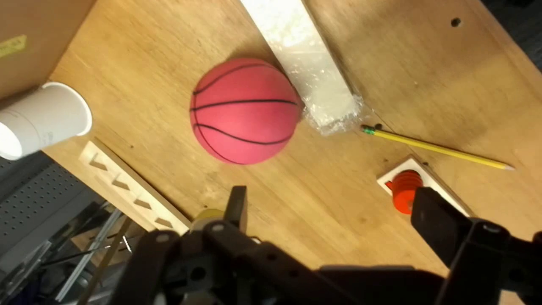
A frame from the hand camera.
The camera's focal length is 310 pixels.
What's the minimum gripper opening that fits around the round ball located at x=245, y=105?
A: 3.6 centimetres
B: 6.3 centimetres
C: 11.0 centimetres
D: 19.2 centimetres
C: 11.0 centimetres

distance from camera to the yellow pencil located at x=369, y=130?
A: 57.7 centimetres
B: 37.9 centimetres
B: 37.9 centimetres

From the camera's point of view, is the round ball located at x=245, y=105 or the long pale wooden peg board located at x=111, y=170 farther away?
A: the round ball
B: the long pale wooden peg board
B: the long pale wooden peg board

